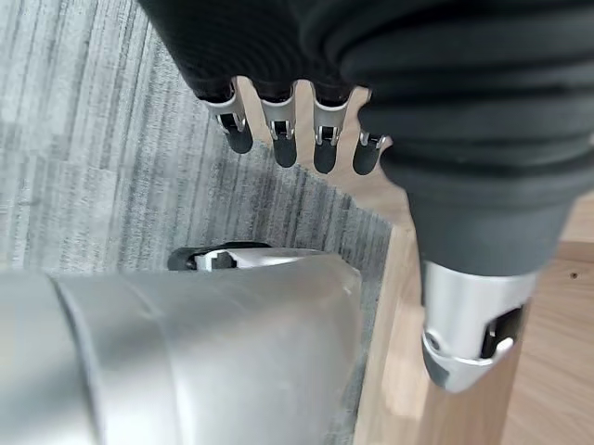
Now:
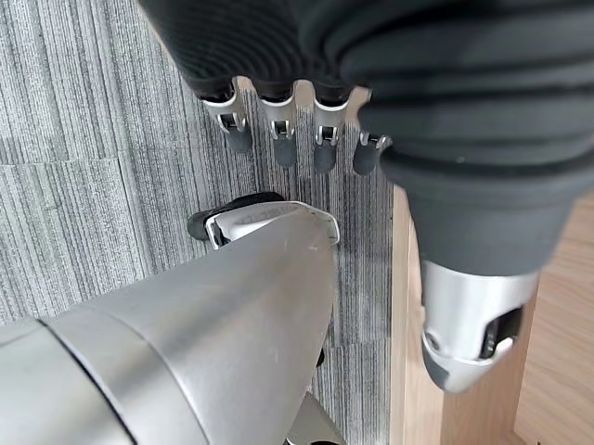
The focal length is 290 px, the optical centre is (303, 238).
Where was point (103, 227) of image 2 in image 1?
[75, 238]
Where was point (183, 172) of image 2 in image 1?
[182, 204]
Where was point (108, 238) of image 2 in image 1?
[75, 251]
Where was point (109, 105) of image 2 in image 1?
[131, 122]
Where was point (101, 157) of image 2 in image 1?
[102, 167]
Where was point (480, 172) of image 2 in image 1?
on the gripper
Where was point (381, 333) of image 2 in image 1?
[342, 426]
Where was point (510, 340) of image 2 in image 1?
on the gripper
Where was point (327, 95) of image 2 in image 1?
on the gripper
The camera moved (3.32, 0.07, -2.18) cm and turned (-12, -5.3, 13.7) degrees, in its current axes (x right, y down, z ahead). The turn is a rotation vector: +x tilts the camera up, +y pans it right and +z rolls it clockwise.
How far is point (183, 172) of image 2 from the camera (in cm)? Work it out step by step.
Same point in image 1: (182, 204)
Lens distortion: small
Corrected for the turn = (182, 204) rotated by (12, 5.3, -13.7) degrees = (197, 170)
Shift in x = 197 - 183 = 14 px
Pixels from centre = 197 - 303 = -106 px
Depth = (focal length * move right - pixels from centre * move ahead) / shift = (290 * 3.32 - (-106) * (-2.18)) / 14 = (962.8 - 231.08) / 14 = 731.72 / 14 = 52.3 cm
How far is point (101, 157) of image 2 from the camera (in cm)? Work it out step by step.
Same point in image 1: (102, 167)
Lens distortion: small
Corrected for the turn = (102, 167) rotated by (12, 5.3, -13.7) degrees = (112, 154)
Shift in x = 112 - 101 = 11 px
Pixels from centre = 112 - 303 = -191 px
Depth = (focal length * move right - pixels from centre * move ahead) / shift = (290 * 3.32 - (-191) * (-2.18)) / 11 = (962.8 - 416.38) / 11 = 546.42 / 11 = 49.7 cm
